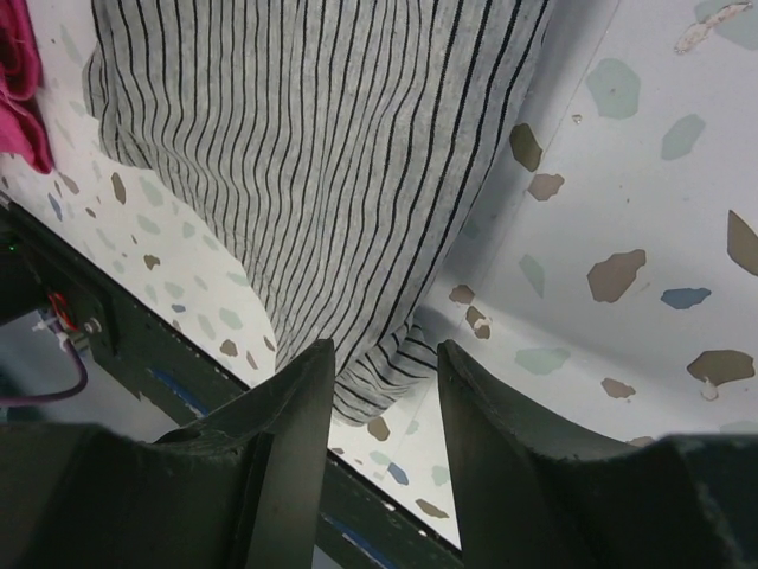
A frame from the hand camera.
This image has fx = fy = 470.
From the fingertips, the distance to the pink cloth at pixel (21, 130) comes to 10.9 inches.
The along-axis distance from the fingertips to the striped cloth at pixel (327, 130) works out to 2.4 inches.
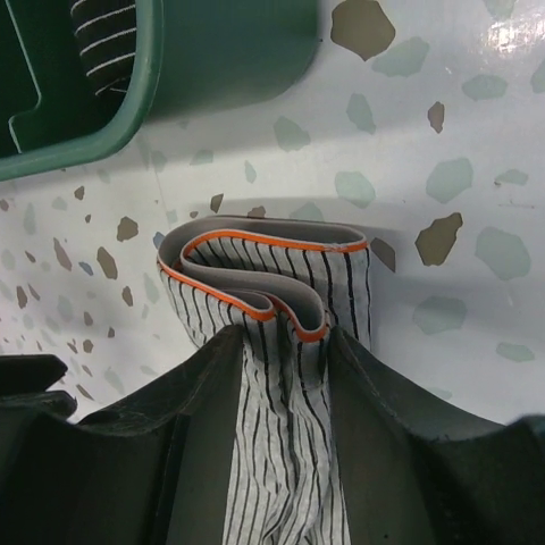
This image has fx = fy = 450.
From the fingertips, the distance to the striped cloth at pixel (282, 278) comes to 0.7 inches.
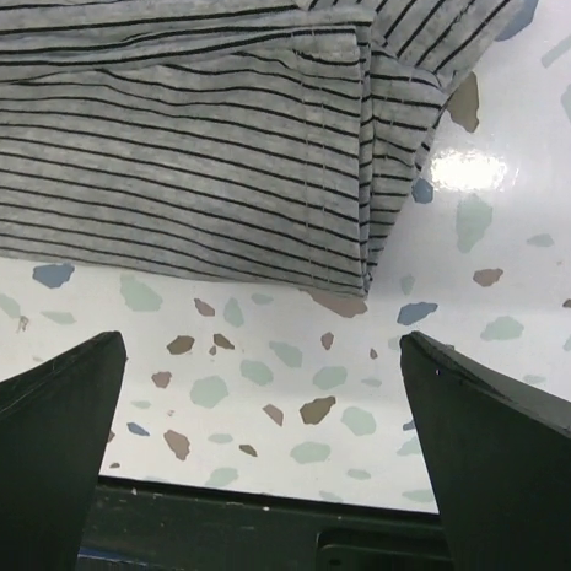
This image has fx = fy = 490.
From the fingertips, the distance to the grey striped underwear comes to 2.6 inches.
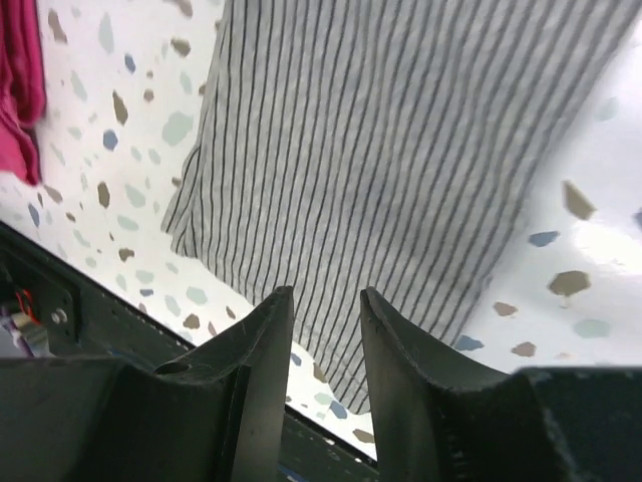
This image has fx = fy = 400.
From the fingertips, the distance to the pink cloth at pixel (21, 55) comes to 10.6 inches.
